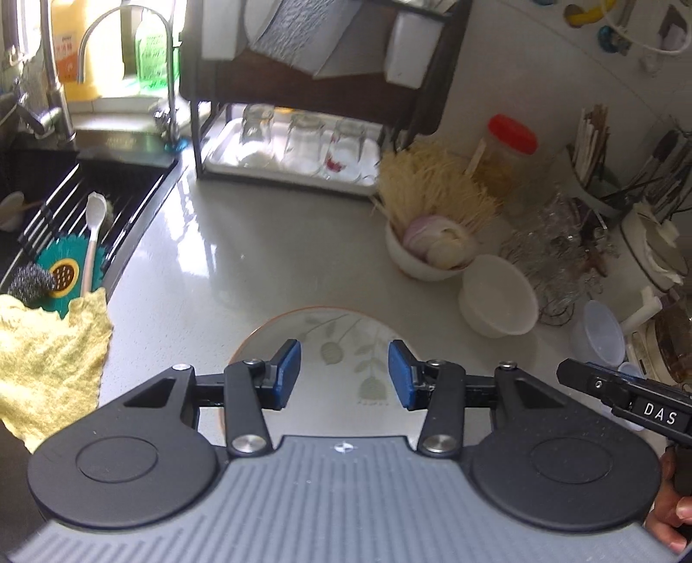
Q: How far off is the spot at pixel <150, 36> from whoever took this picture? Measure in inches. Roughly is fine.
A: 16 in
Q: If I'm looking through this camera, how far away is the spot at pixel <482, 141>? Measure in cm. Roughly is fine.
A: 48 cm
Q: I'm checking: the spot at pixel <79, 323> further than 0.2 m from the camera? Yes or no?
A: yes
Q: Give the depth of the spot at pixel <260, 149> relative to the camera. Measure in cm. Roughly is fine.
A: 48 cm
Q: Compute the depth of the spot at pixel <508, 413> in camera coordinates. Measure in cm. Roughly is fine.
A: 7 cm
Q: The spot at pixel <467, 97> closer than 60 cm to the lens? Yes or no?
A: yes
